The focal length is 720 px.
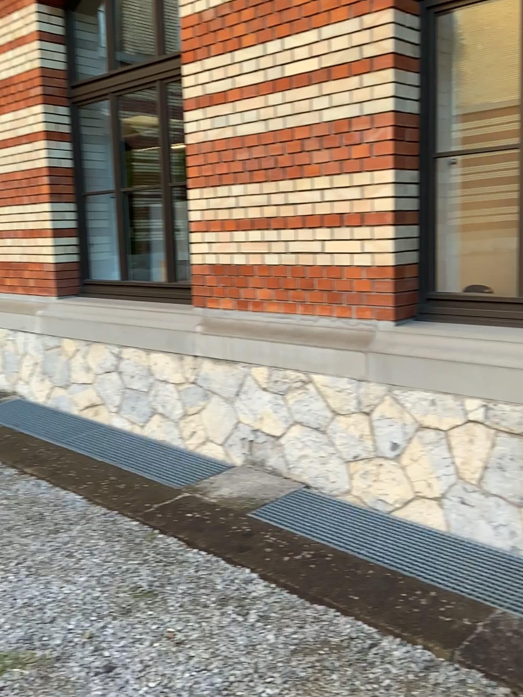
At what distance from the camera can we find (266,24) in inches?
157

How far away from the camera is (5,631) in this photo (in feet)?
9.08

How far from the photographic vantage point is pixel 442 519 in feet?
11.7

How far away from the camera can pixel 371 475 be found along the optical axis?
3.85 meters

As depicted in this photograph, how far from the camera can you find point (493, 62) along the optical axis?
393cm

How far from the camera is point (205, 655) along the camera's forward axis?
260 centimetres

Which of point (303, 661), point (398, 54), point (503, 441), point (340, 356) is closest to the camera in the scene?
point (303, 661)

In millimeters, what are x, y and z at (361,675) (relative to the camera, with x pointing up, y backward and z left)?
(-1095, -2485, -334)

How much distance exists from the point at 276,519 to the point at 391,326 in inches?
44.9

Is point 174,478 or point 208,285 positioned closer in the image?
point 174,478

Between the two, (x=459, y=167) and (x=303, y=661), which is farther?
(x=459, y=167)

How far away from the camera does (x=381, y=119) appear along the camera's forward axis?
3.61 metres

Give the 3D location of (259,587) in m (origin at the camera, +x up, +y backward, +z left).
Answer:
(-0.99, -3.06, 0.01)

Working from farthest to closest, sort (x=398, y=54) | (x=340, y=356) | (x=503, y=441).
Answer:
1. (x=340, y=356)
2. (x=398, y=54)
3. (x=503, y=441)

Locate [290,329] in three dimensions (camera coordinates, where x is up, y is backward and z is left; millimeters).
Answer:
(110, -4162, -165)

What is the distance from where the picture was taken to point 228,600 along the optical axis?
9.72ft

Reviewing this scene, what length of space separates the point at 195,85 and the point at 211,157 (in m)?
0.48

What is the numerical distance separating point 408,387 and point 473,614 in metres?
1.16

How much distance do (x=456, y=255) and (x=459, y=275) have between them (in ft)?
0.39

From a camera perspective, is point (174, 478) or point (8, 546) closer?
point (8, 546)

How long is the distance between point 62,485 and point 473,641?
2516mm

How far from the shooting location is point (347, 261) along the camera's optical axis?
388 centimetres

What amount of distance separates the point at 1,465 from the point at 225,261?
1.94 metres
